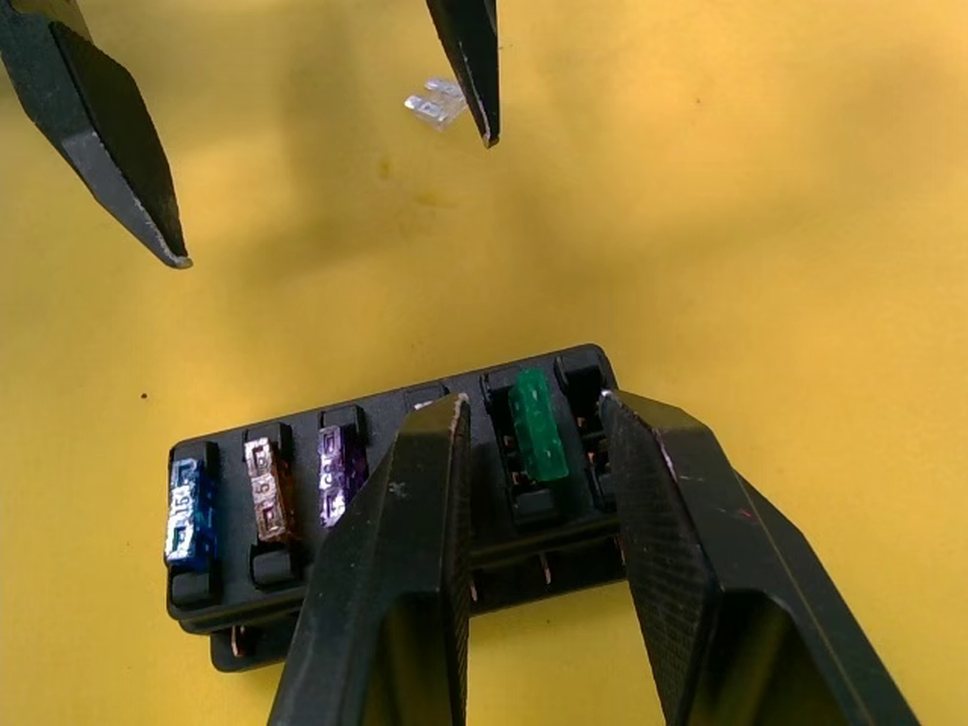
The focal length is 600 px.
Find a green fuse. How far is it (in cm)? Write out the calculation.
Pixel: (537, 430)
Edges: (522, 369), (549, 481)
Size in pixels = sqrt((549 - 522)^2 + (481 - 369)^2) = 115 px
True size: about 2.2 cm
Distance = focal length * true size / size in pixels = 600 * 2.2 / 115 = 11.5 cm
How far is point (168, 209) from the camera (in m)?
0.129
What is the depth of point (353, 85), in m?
0.204
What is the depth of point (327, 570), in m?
0.063
